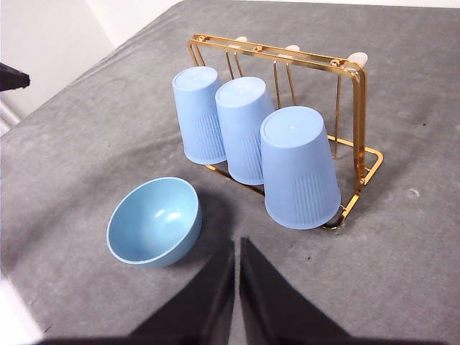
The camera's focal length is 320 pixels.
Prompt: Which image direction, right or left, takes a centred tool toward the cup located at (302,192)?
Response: right

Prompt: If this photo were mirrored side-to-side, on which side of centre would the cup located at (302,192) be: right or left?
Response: left

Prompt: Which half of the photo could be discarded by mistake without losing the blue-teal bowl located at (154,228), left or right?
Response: right

